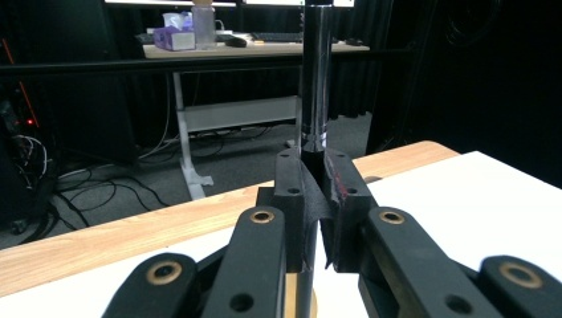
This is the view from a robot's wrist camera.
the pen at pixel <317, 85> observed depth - 0.09 metres
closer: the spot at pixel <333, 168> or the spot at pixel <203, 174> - the spot at pixel <333, 168>
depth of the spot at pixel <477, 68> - 1.16 metres
